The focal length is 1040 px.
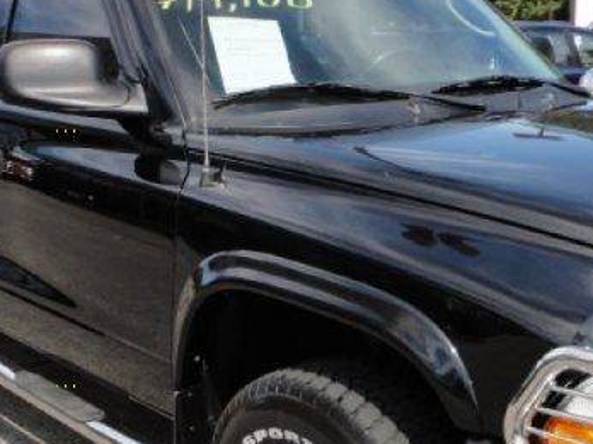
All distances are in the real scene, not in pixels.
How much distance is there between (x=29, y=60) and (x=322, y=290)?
107cm

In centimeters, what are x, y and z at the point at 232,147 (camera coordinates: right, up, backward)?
(-16, 19, -275)

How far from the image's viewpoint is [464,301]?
2034 millimetres

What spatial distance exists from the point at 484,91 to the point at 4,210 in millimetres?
1622

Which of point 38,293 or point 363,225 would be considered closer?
point 363,225

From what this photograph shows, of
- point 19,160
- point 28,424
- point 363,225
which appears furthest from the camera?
point 28,424

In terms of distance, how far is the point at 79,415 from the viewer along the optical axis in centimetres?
324

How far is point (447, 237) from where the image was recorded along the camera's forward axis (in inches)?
86.1

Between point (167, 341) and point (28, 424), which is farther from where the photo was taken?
point (28, 424)

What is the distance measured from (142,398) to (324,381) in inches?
39.2

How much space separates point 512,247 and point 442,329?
222 mm

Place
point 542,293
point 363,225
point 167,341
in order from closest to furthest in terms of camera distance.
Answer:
point 542,293 < point 363,225 < point 167,341

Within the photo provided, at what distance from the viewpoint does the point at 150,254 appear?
2889 millimetres

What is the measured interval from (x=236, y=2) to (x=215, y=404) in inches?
46.3

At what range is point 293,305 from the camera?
2.40 m

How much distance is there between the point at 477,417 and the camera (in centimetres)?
200

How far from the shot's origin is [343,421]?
2.20 metres

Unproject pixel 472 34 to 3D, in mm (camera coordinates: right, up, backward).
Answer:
(600, 634, -3549)

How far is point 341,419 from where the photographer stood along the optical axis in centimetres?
220

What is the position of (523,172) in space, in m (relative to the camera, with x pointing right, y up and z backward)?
(0.53, 0.11, -2.39)

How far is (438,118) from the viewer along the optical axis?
2.94 m

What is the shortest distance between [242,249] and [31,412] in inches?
91.2

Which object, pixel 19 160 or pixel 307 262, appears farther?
pixel 19 160
